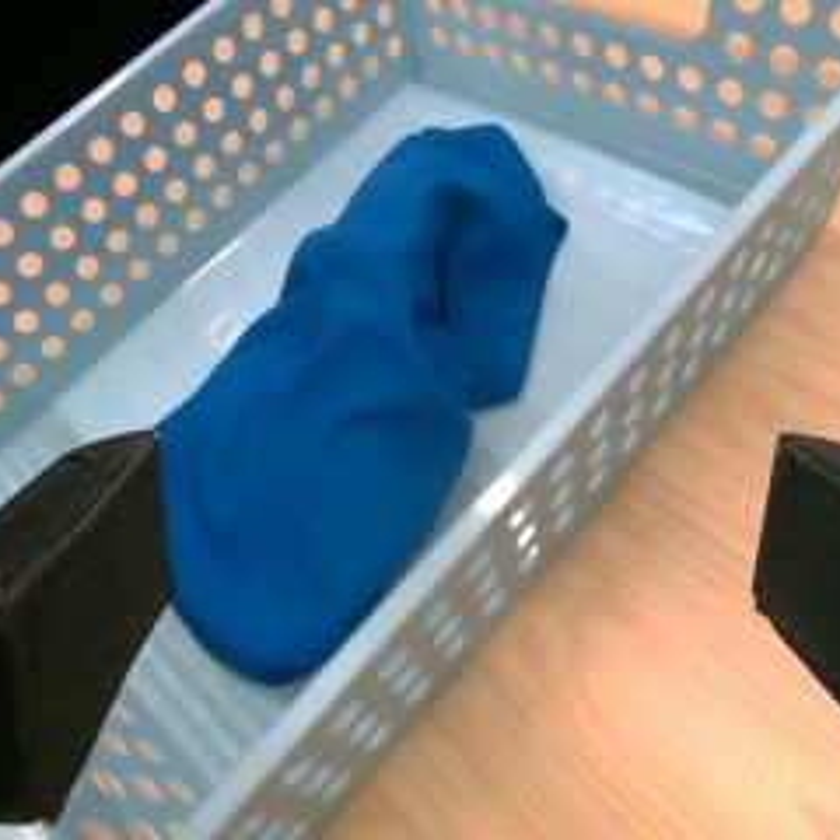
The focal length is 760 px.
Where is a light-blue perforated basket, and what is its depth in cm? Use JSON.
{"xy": [54, 309], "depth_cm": 28.3}
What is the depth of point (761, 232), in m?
0.196
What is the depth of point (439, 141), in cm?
28.4
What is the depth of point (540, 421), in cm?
24.9
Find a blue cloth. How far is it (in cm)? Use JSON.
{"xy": [316, 435], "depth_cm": 21.3}
